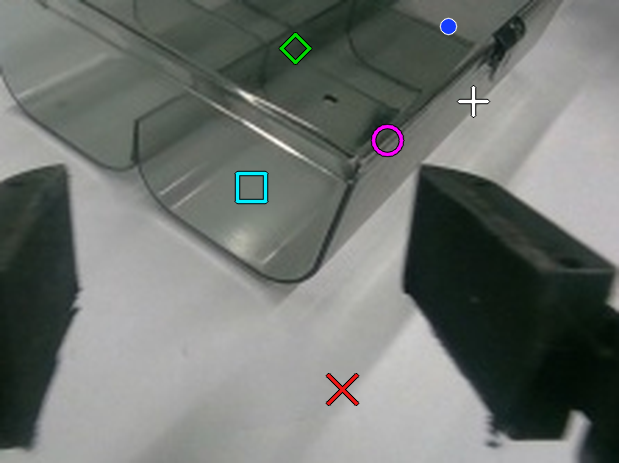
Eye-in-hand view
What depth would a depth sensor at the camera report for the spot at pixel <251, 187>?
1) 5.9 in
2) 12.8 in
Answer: 1) 5.9 in
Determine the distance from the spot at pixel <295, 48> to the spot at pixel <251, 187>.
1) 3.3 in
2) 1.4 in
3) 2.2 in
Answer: 1) 3.3 in
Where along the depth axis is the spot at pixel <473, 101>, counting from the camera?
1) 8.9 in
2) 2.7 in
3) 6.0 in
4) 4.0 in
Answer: 1) 8.9 in
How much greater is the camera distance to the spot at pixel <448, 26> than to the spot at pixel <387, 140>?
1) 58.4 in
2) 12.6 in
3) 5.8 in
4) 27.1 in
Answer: 3) 5.8 in
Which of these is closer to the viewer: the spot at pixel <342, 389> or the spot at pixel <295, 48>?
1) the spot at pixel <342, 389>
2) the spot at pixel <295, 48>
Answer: 1) the spot at pixel <342, 389>
